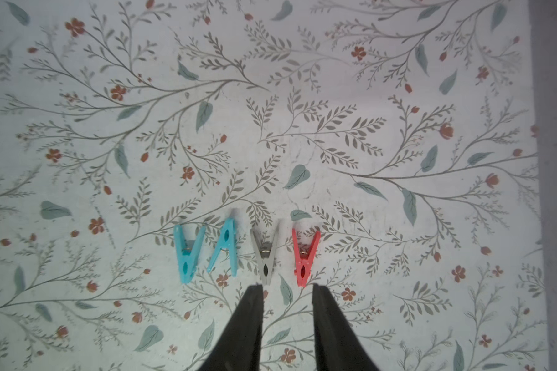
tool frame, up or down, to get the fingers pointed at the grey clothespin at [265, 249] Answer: down
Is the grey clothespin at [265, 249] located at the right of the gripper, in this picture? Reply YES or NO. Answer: NO
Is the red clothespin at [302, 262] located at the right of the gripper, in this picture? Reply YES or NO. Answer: YES
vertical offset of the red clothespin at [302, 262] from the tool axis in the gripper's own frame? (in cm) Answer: 8.6 down
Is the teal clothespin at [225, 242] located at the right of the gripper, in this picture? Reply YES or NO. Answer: NO
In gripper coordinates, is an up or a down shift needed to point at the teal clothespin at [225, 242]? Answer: down
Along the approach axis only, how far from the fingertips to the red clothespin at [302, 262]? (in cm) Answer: 10.2
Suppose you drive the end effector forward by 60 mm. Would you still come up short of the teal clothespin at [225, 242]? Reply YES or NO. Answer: YES
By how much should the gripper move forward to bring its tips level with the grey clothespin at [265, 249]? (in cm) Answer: 11.5
